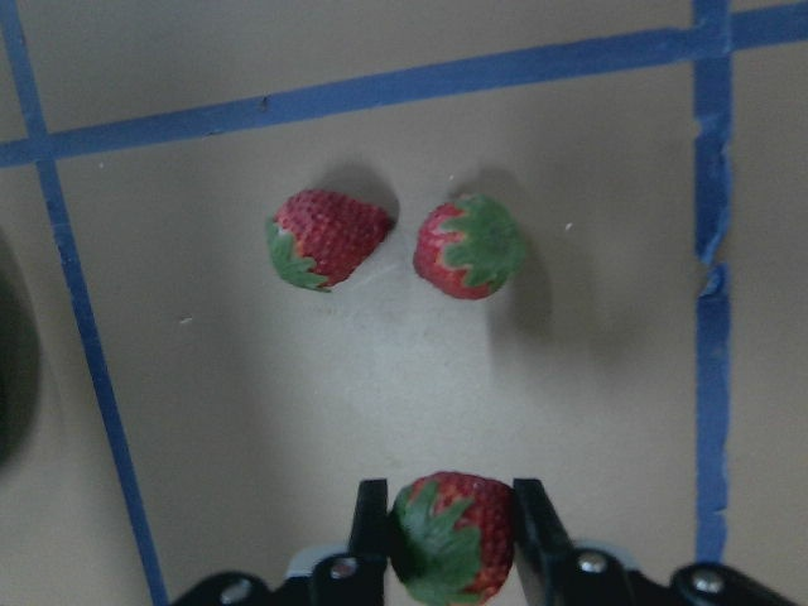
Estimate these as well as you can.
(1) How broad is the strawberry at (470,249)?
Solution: 2.9 cm.
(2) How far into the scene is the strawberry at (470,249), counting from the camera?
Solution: 16.3 cm.
